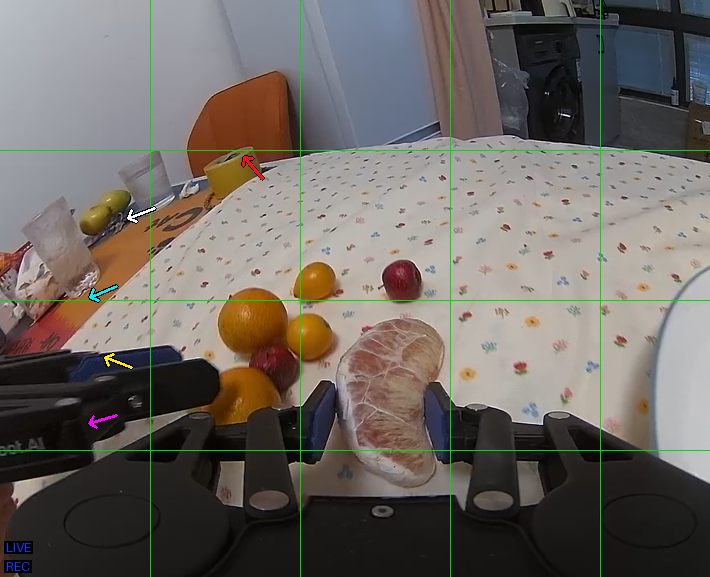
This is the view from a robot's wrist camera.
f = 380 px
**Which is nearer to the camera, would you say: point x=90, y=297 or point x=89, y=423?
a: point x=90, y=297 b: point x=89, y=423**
b

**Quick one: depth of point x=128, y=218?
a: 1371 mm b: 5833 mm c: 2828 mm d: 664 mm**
d

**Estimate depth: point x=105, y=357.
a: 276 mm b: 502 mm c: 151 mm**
c

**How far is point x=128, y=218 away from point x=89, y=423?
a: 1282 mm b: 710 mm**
b

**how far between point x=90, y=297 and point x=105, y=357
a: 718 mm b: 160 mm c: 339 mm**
c

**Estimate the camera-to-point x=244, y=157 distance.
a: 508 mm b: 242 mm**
a

